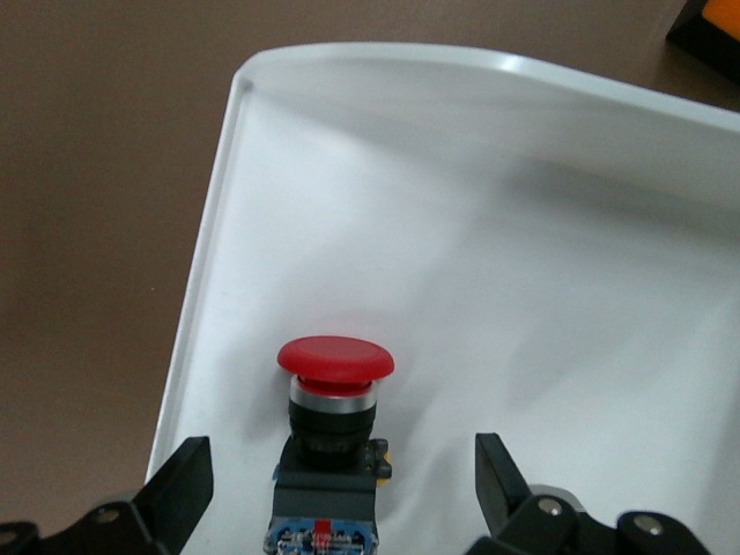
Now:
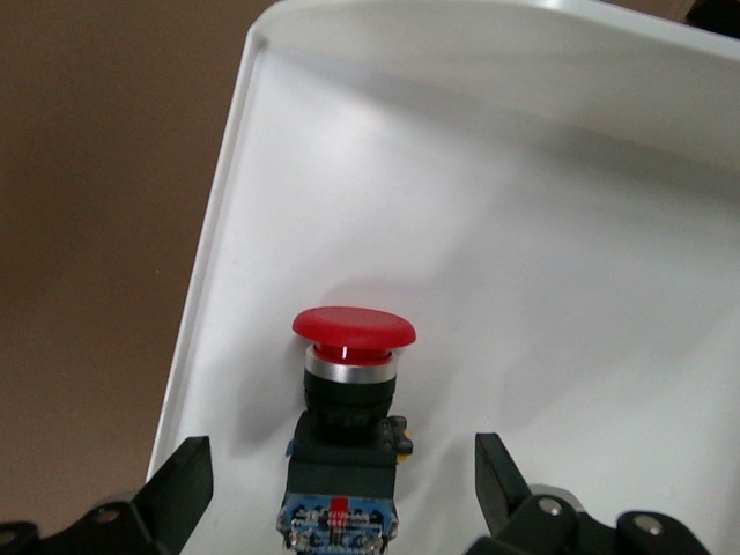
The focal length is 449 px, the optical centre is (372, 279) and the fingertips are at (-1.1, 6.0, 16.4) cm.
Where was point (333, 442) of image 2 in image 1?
[316, 468]
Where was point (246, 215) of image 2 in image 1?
[235, 251]
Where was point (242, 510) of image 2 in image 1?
[234, 526]
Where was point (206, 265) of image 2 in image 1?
[196, 297]
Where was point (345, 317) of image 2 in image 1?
[326, 350]
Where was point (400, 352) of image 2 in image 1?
[380, 380]
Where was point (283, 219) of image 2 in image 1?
[270, 253]
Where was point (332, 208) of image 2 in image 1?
[316, 243]
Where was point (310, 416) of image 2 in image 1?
[295, 443]
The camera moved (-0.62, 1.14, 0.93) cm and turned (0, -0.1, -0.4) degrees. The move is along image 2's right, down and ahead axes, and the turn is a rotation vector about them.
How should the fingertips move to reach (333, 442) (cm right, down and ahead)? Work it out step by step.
Same point in image 1: (316, 468)
Lens distortion: small
With the camera's turn undone = (316, 468) rotated by (0, 0.1, 0.4) degrees = (315, 468)
Disparity in y = 468 - 442 = 26 px
Pixels from centre = 468 - 279 = 189 px
Depth = (focal length * move down - pixels from centre * move ahead) / disparity = (449 * 1.14 - 189 * 0.93) / 26 = (511.86 - 175.77) / 26 = 336.09 / 26 = 12.9 cm
Right of the camera = (x - centre x) * depth / focal length = (333 - 372) * 12.9 / 449 = -1.1 cm
Down from the camera = (y - centre y) * depth / focal length = (442 - 279) * 12.9 / 449 = 4.7 cm
Offset = (right, down, depth) - fingertips = (-1.1, 4.7, 12.9) - (-1.1, 6.0, 16.4) = (0.0, -1.3, -3.5) cm
Is that point where the fingertips would close? maybe
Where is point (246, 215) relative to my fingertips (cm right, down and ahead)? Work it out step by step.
Same point in image 1: (235, 251)
Lens distortion: small
With the camera's turn undone = (235, 251) rotated by (0, 0.1, 0.4) degrees = (236, 250)
Disparity in y = 250 - 215 = 35 px
Pixels from centre = 250 - 279 = -29 px
Depth = (focal length * move down - pixels from centre * move ahead) / disparity = (449 * 1.14 - (-29) * 0.93) / 35 = (511.86 - (-26.97)) / 35 = 538.83 / 35 = 15.4 cm
Right of the camera = (x - centre x) * depth / focal length = (246 - 372) * 15.4 / 449 = -4.3 cm
Down from the camera = (y - centre y) * depth / focal length = (215 - 279) * 15.4 / 449 = -2.2 cm
Offset = (right, down, depth) - fingertips = (-4.3, -2.2, 15.4) - (-1.1, 6.0, 16.4) = (-3.2, -8.2, -1.0) cm
Is that point where the fingertips would close? no
